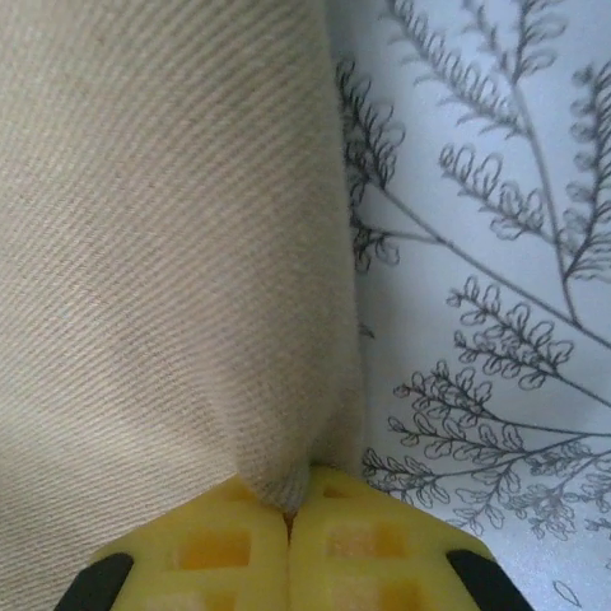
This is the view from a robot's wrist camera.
The along-axis distance from the fingertips to the trousers at pixel (99,255) works out to 1 cm.
For alignment with the trousers at pixel (99,255), the direction of travel is left.
To line the gripper up with the trousers at pixel (99,255) in its own frame, it must move 4 cm up.
